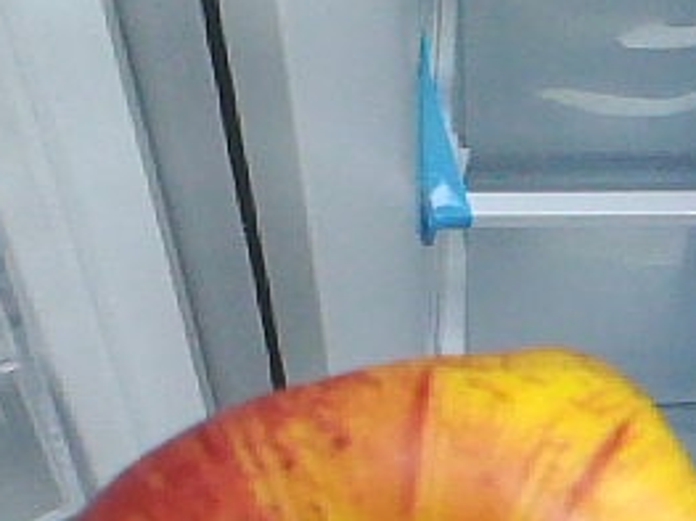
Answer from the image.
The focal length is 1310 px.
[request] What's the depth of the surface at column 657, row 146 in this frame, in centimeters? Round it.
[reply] 98 cm
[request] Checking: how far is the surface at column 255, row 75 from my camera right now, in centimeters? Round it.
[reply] 37 cm
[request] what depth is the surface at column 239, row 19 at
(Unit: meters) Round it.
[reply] 0.36 m
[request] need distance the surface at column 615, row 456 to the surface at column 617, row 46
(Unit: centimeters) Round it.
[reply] 86 cm
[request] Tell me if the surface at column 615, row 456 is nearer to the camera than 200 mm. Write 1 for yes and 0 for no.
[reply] 1
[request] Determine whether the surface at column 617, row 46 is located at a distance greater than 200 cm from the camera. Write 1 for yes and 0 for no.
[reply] 0
